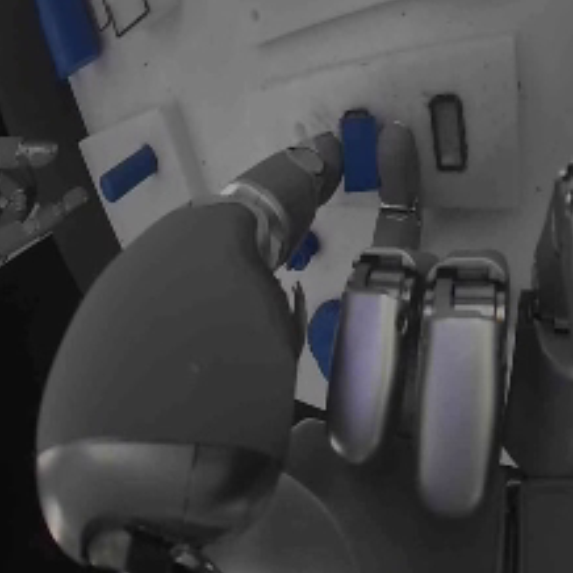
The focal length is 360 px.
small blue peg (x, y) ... (361, 145)
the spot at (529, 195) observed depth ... 5 inches.
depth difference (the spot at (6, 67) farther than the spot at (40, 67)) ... 3 inches.
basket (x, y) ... No basket in this image.
